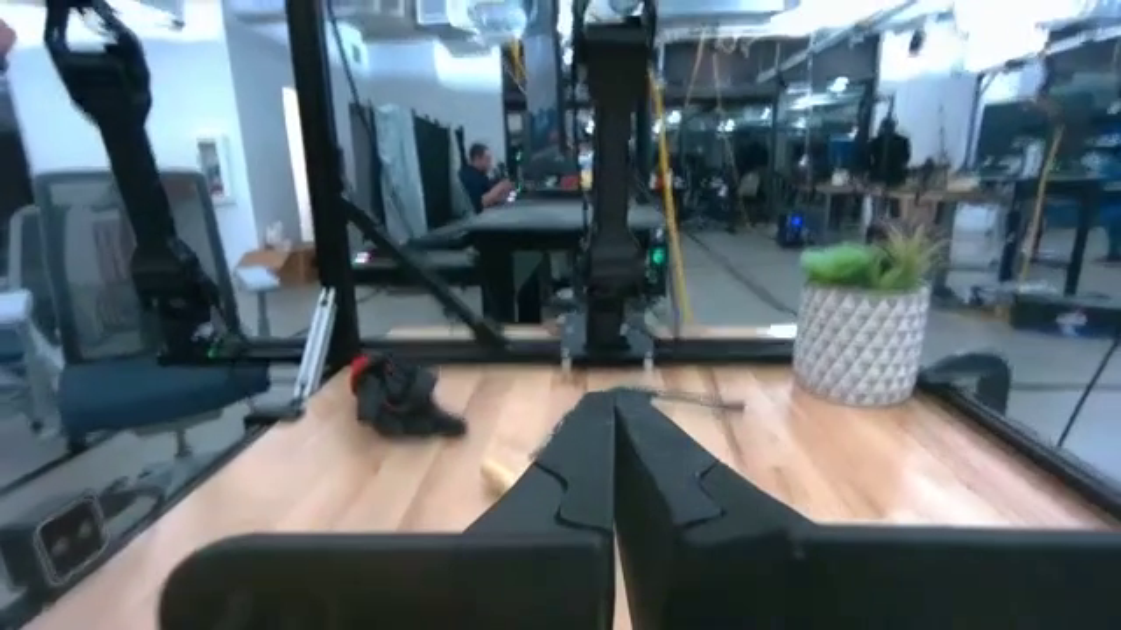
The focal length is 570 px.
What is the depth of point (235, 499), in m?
0.47
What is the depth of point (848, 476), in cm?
48.1
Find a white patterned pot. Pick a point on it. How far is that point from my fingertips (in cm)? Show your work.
Where the fingertips would meet: at (611, 415), depth ~ 10.9 cm
White patterned pot: at (862, 326), depth ~ 60.0 cm
Forward = object depth - fingertip depth = 60.0 - 10.9 = 49.1 cm
Right of the fingertips ~ 31.6 cm
Down from the fingertips ~ -1.1 cm
Total distance = sqrt(forward**2 + right**2 + down**2) = sqrt(49.1**2 + 31.6**2 + (-1.1)**2) = 58.4 cm
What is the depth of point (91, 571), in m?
0.39
